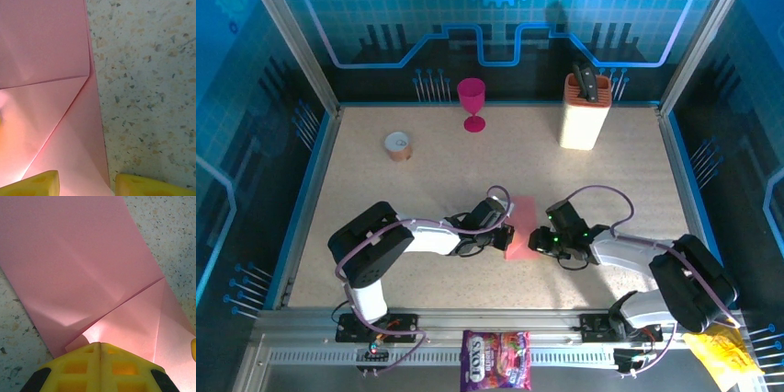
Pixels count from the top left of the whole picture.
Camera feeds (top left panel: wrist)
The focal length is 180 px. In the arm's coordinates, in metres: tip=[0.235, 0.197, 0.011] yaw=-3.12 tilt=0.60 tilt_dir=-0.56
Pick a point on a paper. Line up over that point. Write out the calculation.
Paper: at (28, 49)
Spot straight below the gripper: (93, 175)
Offset right in the image: about -0.041 m
Offset up in the image: about 0.069 m
Image right, in the arm's axes = (cos(yaw), sin(yaw)) = (cos(-3.12), sin(-3.12)) = (-1.000, -0.022)
Image up, in the arm's axes = (-sin(yaw), cos(yaw)) = (0.022, -1.000)
Move = offset right * image right + offset up * image up = -0.041 * (-1.000, -0.022) + 0.069 * (0.022, -1.000) = (0.043, -0.068) m
Goal = tip + move = (0.235, 0.197) + (0.043, -0.068) = (0.278, 0.129) m
Distance to move = sqrt(0.043^2 + (-0.068)^2) = 0.080 m
Lined up before the move (within 0.02 m)? 0.080 >= 0.02, so no
